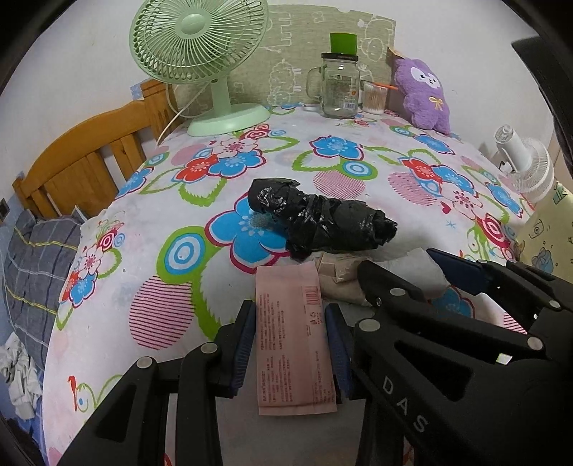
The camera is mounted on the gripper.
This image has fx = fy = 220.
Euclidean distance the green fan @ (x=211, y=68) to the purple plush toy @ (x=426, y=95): 45 centimetres
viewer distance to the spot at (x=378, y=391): 5 centimetres
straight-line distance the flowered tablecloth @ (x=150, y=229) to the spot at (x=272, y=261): 13 centimetres
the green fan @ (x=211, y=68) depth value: 24 centimetres
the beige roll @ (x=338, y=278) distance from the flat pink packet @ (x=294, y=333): 4 centimetres
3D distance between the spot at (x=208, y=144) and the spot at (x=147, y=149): 35 centimetres
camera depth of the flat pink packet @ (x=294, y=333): 11 centimetres
